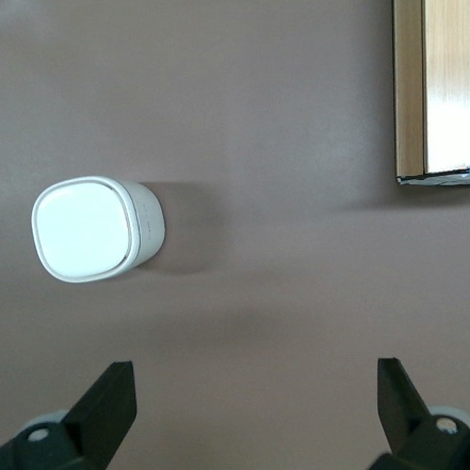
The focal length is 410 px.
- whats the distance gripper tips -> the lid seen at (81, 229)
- 43.4 centimetres
